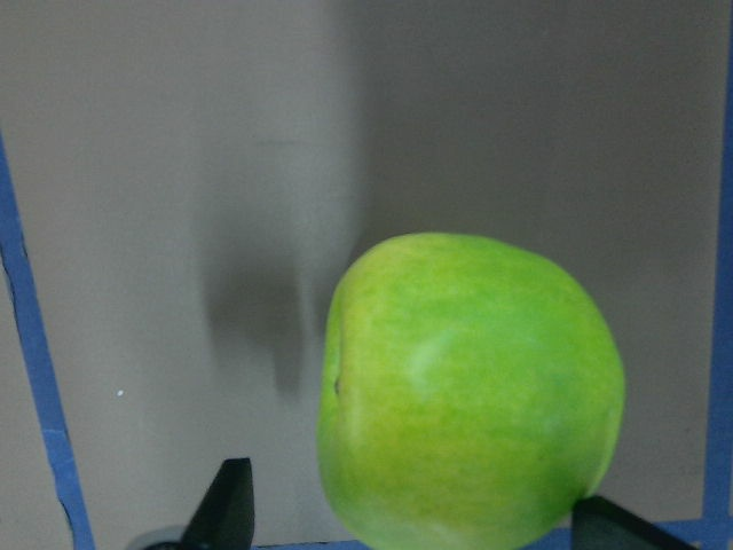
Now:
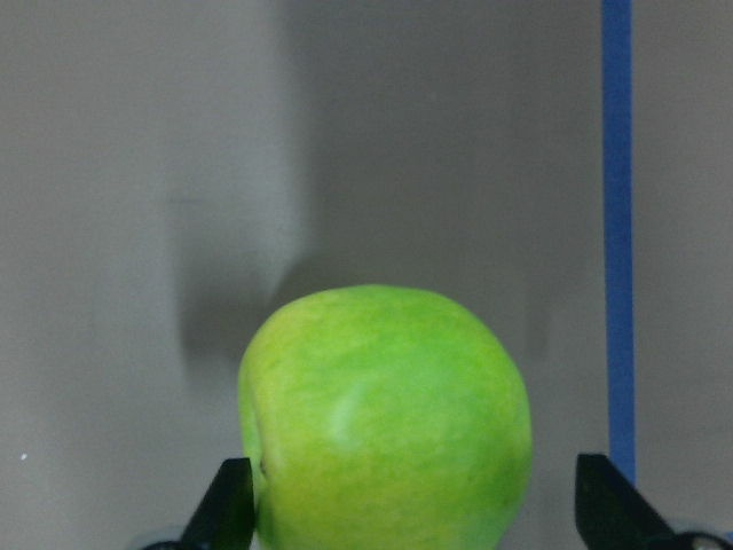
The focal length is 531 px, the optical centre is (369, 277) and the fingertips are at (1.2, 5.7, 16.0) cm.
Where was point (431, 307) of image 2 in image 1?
[541, 274]
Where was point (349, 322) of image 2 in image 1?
[452, 269]
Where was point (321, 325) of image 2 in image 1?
[423, 266]
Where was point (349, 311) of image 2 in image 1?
[455, 258]
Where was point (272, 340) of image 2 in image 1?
[371, 269]
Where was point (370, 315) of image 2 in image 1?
[475, 267]
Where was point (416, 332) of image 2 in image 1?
[519, 296]
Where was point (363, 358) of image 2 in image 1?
[458, 308]
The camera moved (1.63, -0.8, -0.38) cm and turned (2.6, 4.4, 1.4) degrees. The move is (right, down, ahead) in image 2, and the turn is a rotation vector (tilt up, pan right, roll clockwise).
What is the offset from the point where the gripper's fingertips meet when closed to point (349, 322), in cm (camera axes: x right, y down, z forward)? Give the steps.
Match in image 1: (452, 269)
Lens distortion: small
Corrected for the turn = (452, 269) rotated by (-2.6, -4.4, -1.4) degrees = (411, 292)
Parallax in x = 411 - 349 = 62 px
Pixels from centre = 411 - 369 = 42 px
Depth = (focal length * move right - pixels from centre * move ahead) / parallax = (531 * 1.63 - 42 * (-0.38)) / 62 = (865.53 - (-15.96)) / 62 = 881.49 / 62 = 14.2 cm
Right of the camera = (x - centre x) * depth / focal length = (349 - 369) * 14.2 / 531 = -0.5 cm
Down from the camera = (y - centre y) * depth / focal length = (322 - 277) * 14.2 / 531 = 1.2 cm
From the fingertips = (right, down, depth) - fingertips = (-0.5, 1.2, 14.2) - (1.2, 5.7, 16.0) = (-1.7, -4.5, -1.8) cm
Between the fingers? no
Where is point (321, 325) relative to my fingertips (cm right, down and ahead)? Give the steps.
Match in image 1: (423, 266)
Lens distortion: small
Corrected for the turn = (423, 266) rotated by (-2.6, -4.4, -1.4) degrees = (382, 289)
Parallax in x = 382 - 321 = 61 px
Pixels from centre = 382 - 369 = 13 px
Depth = (focal length * move right - pixels from centre * move ahead) / parallax = (531 * 1.63 - 13 * (-0.38)) / 61 = (865.53 - (-4.94)) / 61 = 870.47 / 61 = 14.3 cm
Right of the camera = (x - centre x) * depth / focal length = (321 - 369) * 14.3 / 531 = -1.3 cm
Down from the camera = (y - centre y) * depth / focal length = (325 - 277) * 14.3 / 531 = 1.3 cm
From the fingertips = (right, down, depth) - fingertips = (-1.3, 1.3, 14.3) - (1.2, 5.7, 16.0) = (-2.5, -4.4, -1.7) cm
Between the fingers? no
